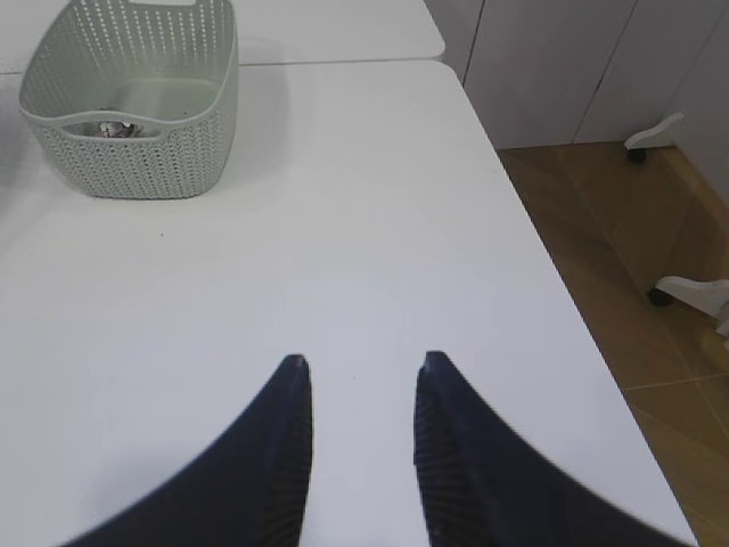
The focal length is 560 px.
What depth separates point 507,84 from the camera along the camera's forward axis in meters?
1.487

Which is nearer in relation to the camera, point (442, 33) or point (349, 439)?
point (349, 439)

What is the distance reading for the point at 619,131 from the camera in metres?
1.715

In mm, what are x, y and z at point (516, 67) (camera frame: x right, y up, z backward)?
(386, 472, -1446)

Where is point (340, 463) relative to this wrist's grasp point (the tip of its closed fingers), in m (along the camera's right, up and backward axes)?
(-0.016, -0.108, -0.232)

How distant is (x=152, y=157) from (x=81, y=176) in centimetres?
6.8

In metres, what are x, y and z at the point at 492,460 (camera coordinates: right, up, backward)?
(0.017, -0.029, -0.077)

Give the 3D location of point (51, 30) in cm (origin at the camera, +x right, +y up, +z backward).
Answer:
(-26.7, 18.8, -47.9)

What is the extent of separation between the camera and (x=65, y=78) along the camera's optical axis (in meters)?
0.496

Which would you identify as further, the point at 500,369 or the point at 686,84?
the point at 686,84

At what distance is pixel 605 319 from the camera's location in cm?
132.0

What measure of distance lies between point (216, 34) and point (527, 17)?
995mm

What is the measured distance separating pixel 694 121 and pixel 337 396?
165.9cm

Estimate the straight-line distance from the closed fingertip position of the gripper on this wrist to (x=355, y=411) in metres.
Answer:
0.267

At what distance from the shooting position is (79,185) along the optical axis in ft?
1.533

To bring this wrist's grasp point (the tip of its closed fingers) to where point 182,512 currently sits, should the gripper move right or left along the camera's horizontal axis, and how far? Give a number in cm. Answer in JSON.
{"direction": "left", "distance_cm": 2.0}

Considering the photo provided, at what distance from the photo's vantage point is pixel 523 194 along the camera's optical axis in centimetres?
156.9

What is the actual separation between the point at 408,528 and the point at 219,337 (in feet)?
0.590

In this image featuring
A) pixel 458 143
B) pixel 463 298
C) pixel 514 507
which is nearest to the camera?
pixel 514 507

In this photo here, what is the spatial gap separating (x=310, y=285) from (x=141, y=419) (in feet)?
0.493

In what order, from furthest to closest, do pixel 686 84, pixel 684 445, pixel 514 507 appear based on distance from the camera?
pixel 686 84 → pixel 684 445 → pixel 514 507

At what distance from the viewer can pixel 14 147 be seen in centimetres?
51.5

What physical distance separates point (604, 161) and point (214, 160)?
58.46 inches

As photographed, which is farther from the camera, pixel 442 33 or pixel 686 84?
pixel 686 84

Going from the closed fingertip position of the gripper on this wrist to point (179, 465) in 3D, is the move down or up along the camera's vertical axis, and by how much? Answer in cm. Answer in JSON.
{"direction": "down", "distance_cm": 10.6}

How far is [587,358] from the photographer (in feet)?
1.362

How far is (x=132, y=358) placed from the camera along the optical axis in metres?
0.388
